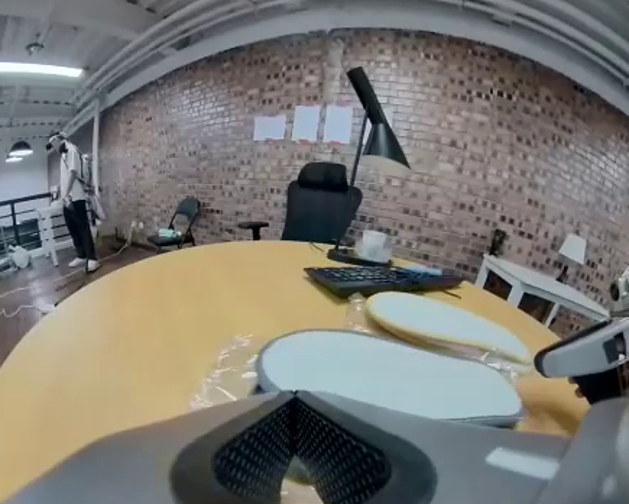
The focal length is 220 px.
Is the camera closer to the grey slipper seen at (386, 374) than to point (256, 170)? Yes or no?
yes
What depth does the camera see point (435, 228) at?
~1.58 m
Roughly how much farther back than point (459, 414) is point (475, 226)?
~1.35 m
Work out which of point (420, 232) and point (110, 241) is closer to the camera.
point (420, 232)
